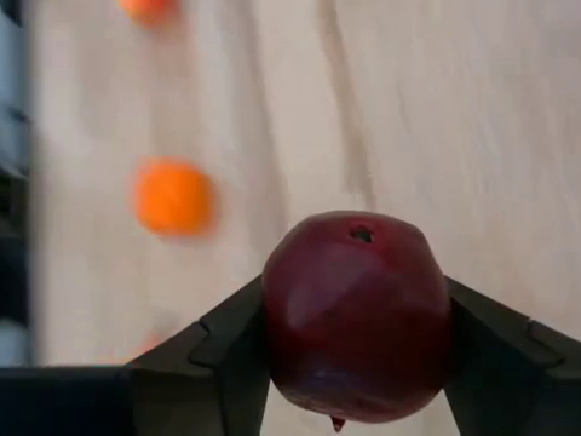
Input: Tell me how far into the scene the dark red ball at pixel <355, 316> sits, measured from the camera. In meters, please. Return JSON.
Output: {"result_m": 0.074}
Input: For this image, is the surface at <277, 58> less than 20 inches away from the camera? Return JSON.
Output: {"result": true}
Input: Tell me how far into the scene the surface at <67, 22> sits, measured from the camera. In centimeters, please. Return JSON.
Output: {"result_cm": 30.0}
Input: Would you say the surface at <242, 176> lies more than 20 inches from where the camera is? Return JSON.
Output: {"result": false}
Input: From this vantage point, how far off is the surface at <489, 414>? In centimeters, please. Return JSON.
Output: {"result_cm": 7.0}
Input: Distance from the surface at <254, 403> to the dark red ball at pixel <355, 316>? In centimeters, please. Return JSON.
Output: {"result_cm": 2.8}
